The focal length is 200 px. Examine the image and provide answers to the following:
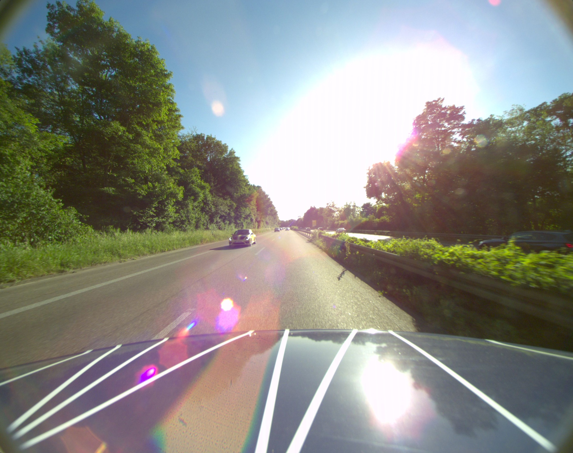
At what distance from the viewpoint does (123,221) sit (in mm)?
18494

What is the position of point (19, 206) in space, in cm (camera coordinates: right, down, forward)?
(-1232, -103, 925)

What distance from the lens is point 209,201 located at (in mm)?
31252

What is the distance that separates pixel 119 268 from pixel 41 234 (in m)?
5.19

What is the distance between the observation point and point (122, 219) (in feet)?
54.2

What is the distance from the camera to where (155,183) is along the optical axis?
21.2 m

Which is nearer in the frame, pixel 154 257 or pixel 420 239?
pixel 154 257

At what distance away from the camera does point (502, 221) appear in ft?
57.2

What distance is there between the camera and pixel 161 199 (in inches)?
753

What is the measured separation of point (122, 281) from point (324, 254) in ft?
30.4

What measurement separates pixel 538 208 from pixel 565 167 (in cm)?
298

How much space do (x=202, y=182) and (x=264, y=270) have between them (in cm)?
2671

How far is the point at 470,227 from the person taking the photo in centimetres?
2023

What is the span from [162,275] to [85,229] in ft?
29.5

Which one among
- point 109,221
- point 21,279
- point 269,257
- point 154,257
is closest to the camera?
point 21,279

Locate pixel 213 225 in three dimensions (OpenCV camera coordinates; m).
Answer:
(-12.25, -0.57, 33.43)

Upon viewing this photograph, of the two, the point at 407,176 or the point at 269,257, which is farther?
the point at 407,176

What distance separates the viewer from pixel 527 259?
9.45m

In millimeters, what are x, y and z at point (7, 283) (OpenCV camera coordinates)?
(-8585, 1687, 6159)

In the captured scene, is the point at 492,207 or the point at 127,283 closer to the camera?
the point at 127,283

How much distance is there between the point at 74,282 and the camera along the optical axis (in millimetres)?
6859

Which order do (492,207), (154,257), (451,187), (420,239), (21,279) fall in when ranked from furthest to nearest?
(420,239)
(451,187)
(492,207)
(154,257)
(21,279)

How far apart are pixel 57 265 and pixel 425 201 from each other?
3418 centimetres
